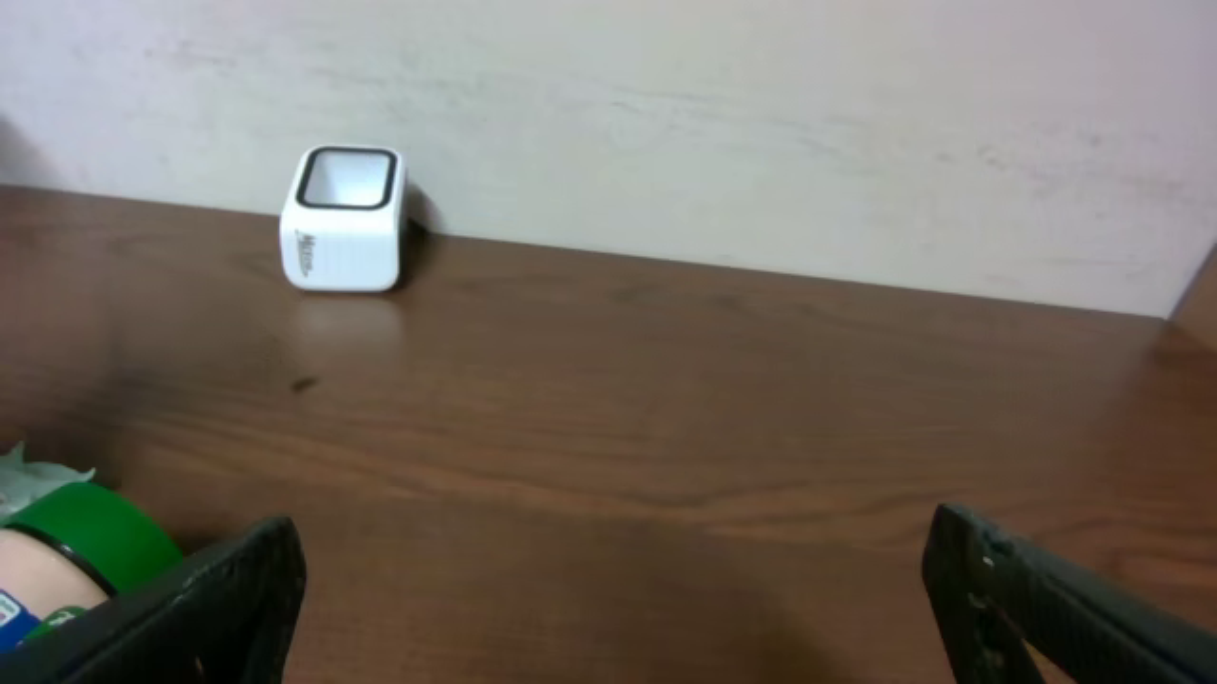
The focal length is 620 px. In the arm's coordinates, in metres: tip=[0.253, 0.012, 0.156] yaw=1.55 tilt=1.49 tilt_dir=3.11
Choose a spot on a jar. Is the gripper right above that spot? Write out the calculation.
Jar: pixel (86, 548)
Going straight down, the gripper lands: below the image
Offset right in the image ≈ -0.167 m
Offset up in the image ≈ 0.079 m
Image right, in the arm's axes = (cos(yaw), sin(yaw)) = (cos(1.55), sin(1.55)) = (0.021, 1.000)
Image up, in the arm's axes = (-sin(yaw), cos(yaw)) = (-1.000, 0.021)
Move = offset right × image right + offset up × image up = -0.167 × (0.021, 1.000) + 0.079 × (-1.000, 0.021) = (-0.083, -0.165) m
Goal = tip + move = (0.253, 0.012) + (-0.083, -0.165) = (0.170, -0.153) m
Length of the move = √((-0.083)² + (-0.165)²) = 0.185 m
Lined up (within 0.02 m)? 0.185 ≥ 0.02, so no
